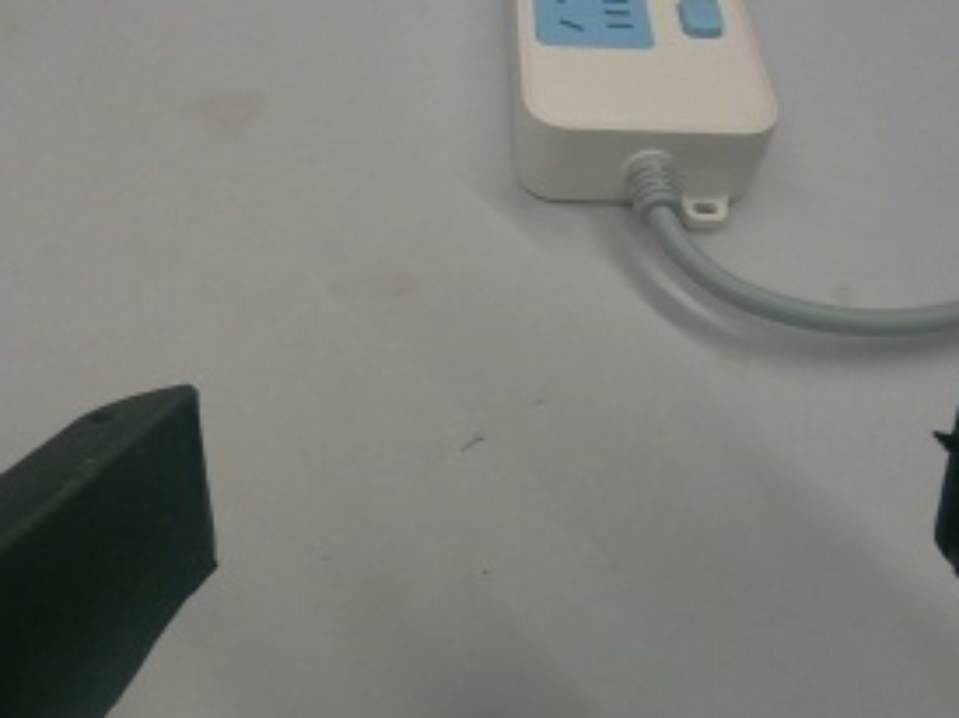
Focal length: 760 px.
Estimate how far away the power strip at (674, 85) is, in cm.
21.4
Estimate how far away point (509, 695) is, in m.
0.151
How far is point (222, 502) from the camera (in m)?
0.169
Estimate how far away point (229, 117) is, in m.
0.235
